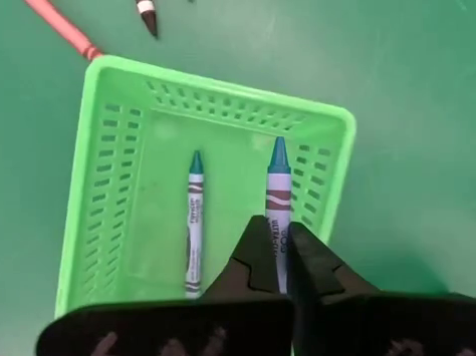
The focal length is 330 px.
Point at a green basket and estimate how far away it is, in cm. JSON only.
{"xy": [114, 150], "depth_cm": 15.3}
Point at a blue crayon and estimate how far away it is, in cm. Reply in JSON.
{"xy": [277, 205], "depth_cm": 10.6}
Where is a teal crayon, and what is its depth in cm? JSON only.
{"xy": [194, 226], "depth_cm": 18.5}
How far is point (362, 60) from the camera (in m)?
0.191
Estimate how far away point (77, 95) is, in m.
0.183
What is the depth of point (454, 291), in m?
0.208
